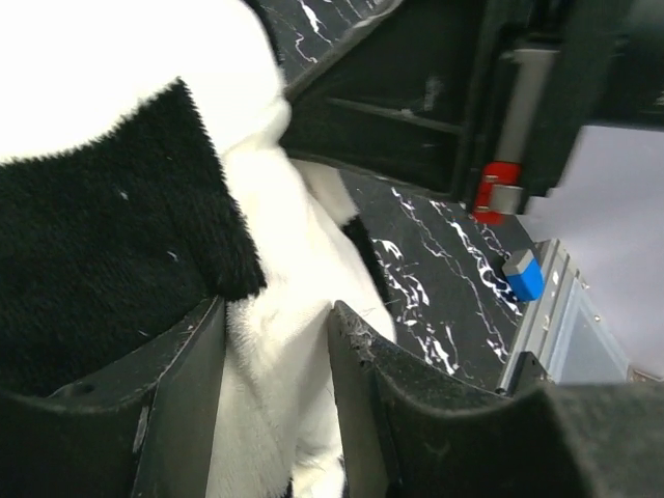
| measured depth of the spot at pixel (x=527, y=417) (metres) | 0.04 |
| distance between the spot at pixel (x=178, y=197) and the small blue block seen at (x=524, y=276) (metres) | 0.50 |
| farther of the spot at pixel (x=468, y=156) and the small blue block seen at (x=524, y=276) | small blue block seen at (x=524, y=276) |
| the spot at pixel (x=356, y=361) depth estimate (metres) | 0.09 |
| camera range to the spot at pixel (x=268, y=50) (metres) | 0.14 |
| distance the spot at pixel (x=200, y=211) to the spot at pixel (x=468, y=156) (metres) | 0.08 |
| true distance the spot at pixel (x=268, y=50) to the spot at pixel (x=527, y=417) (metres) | 0.14 |
